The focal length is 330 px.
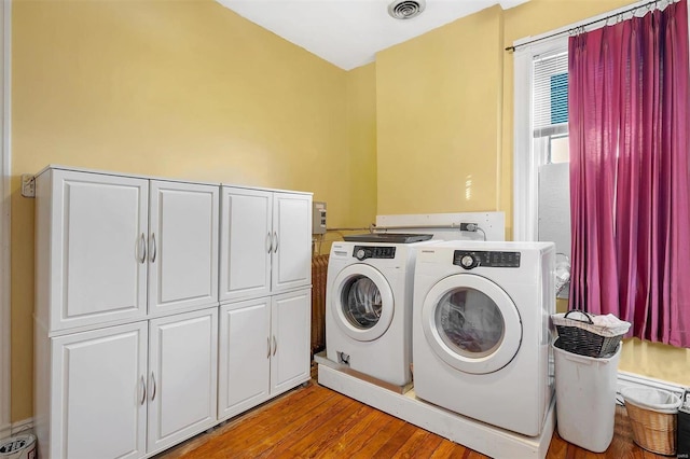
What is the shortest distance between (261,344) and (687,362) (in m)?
2.50

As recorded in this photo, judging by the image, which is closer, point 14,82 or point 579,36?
point 14,82

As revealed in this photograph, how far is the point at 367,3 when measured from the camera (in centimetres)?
246

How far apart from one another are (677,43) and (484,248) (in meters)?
1.60

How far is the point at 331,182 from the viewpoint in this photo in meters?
3.37

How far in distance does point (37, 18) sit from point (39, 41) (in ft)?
0.37

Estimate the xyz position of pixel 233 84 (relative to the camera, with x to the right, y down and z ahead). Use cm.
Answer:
(-86, -111, 253)

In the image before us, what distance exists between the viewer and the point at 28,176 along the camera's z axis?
164cm

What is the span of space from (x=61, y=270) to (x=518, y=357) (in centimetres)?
204

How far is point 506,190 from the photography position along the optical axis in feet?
8.30

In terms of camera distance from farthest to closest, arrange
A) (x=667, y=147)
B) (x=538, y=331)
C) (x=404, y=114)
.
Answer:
(x=404, y=114)
(x=667, y=147)
(x=538, y=331)

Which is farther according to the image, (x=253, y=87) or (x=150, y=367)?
(x=253, y=87)

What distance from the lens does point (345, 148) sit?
3.57m

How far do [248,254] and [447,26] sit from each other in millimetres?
2444

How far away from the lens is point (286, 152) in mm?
2922

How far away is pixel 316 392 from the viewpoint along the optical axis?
2277 millimetres

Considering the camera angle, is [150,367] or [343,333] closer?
[150,367]

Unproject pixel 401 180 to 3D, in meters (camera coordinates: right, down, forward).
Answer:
(0.52, -0.45, 3.03)

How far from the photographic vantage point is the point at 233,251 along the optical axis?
6.32ft

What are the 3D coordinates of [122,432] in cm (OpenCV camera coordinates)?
(-101, 93, 150)

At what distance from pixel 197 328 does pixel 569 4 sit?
3163mm

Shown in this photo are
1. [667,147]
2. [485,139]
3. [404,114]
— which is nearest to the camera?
[667,147]

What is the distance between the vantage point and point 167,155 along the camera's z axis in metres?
2.15
